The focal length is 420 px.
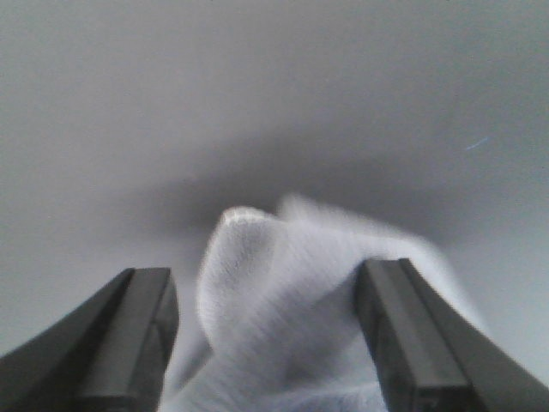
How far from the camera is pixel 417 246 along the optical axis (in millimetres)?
200

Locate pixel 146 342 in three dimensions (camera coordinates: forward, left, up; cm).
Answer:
(8.4, 2.3, -3.0)

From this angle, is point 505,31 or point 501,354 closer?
point 501,354

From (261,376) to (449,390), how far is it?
0.072 m

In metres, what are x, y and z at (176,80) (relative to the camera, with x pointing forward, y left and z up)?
(0.207, 0.043, 0.053)

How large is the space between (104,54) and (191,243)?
0.100 m

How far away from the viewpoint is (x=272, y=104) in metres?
0.208

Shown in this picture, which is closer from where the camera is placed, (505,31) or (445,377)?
(445,377)

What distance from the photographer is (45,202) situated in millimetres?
209

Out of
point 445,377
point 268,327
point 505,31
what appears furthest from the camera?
point 505,31

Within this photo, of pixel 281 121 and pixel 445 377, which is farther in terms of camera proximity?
pixel 281 121

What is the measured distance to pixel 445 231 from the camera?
0.647ft

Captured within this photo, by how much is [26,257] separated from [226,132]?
113 mm

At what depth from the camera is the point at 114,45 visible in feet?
0.669

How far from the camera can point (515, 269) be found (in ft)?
0.619

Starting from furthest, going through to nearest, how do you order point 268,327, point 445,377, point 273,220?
1. point 273,220
2. point 268,327
3. point 445,377

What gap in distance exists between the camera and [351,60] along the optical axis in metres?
0.206

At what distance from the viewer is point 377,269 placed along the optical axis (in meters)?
0.107

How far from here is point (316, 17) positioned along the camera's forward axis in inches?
8.04

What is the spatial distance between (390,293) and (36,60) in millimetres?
195

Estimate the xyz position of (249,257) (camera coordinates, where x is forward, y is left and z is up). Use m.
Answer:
(0.164, 0.006, -0.027)

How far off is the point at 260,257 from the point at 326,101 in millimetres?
91

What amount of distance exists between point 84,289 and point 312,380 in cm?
11.7
